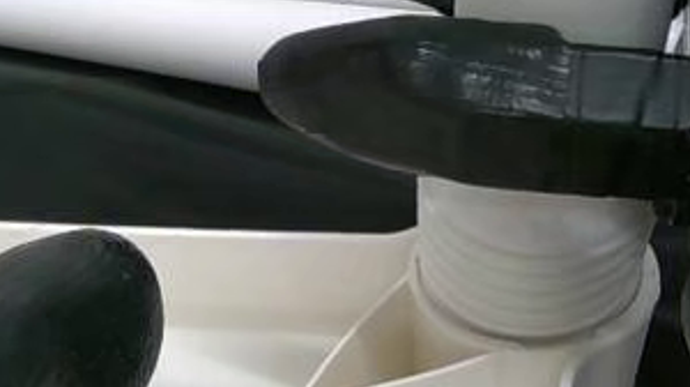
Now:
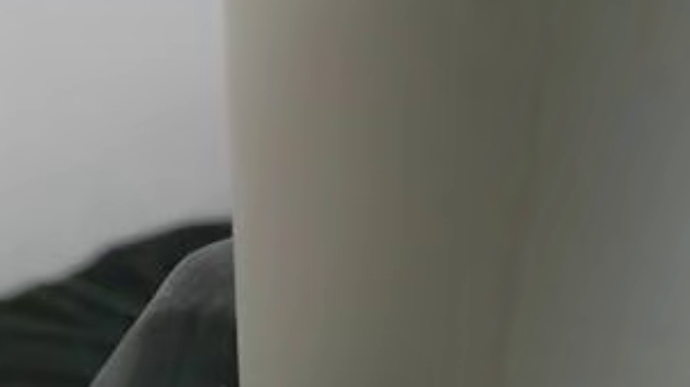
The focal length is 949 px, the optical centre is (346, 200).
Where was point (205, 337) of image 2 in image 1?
on the gripper
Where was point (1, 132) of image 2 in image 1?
out of view
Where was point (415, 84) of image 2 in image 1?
out of view
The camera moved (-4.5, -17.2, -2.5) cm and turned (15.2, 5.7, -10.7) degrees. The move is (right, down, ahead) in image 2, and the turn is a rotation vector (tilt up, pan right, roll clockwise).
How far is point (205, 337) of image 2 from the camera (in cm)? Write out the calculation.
Same point in image 1: it moves with the camera, so can't triangulate
Estimated depth ≈ 6.9 cm
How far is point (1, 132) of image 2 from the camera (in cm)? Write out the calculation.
Same point in image 1: out of view, so can't triangulate
Estimated depth ≈ 60.3 cm
